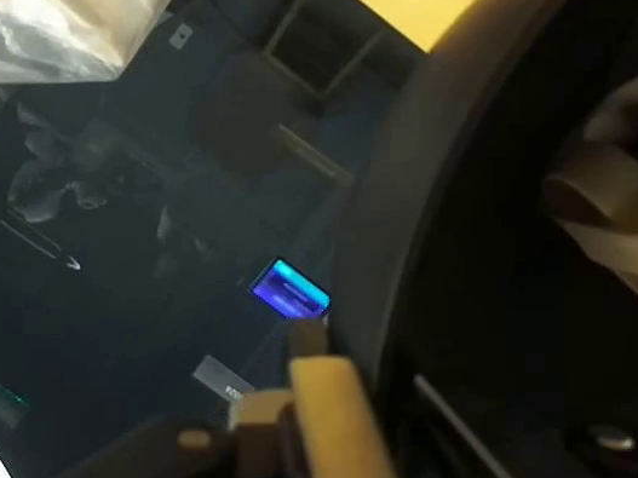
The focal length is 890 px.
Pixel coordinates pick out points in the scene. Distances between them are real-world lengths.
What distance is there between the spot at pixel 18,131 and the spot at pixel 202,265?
88 centimetres.

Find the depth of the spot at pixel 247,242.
336 centimetres.

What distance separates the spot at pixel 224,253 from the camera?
335 centimetres.

